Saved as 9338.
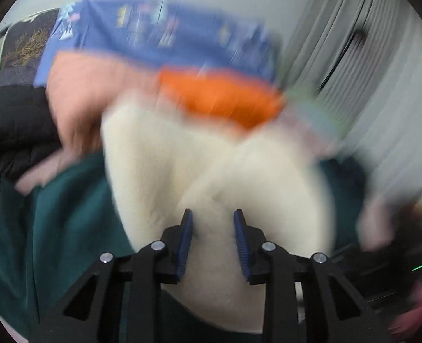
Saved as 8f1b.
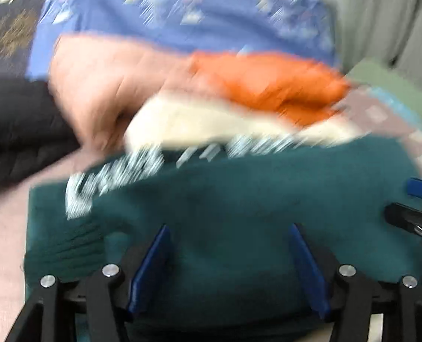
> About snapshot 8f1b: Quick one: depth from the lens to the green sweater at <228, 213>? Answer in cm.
12.2
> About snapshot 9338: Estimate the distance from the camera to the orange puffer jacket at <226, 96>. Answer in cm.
24.4
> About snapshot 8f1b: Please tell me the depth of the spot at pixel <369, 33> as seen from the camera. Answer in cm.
97.1
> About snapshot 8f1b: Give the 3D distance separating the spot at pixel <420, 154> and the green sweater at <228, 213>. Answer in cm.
47.4
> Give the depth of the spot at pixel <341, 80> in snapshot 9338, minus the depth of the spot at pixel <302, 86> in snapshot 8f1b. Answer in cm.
57.1
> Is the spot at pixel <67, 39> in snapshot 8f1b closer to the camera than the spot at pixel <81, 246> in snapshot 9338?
No.
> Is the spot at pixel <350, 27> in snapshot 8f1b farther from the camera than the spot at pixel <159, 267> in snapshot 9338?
Yes.
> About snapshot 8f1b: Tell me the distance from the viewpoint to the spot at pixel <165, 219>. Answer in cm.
12.1
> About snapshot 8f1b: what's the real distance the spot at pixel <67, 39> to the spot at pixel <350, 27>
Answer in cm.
160.6
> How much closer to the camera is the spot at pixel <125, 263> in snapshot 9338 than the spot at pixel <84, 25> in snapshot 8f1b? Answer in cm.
60.2
